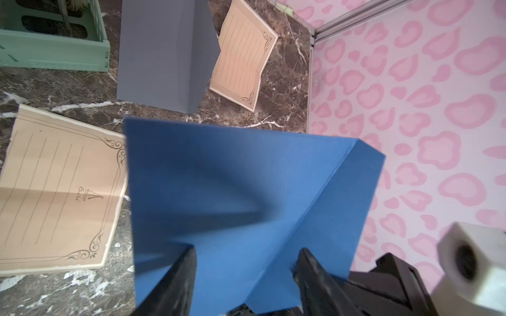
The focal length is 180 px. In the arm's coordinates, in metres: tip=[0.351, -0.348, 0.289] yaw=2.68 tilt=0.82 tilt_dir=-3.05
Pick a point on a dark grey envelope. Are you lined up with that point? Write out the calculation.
Dark grey envelope: at (164, 54)
Spot straight below the gripper: (137, 181)
Error right in the image ≈ 0.047 m
Error up in the image ≈ 0.202 m
Image right, in the arm's axes = (cos(yaw), sin(yaw)) = (cos(2.68), sin(2.68)) = (-0.895, 0.445)
Image up, in the arm's axes = (-sin(yaw), cos(yaw)) = (-0.445, -0.895)
Move = error right · image right + error up · image up = 0.047 · (-0.895, 0.445) + 0.202 · (-0.445, -0.895) = (-0.132, -0.160) m
New position = tip + move = (0.351, -0.348) + (-0.132, -0.160) = (0.219, -0.508) m
Distance to move = √((-0.132)² + (-0.160)²) = 0.207 m
Lined up (within 0.02 m)? 0.207 ≥ 0.02, so no
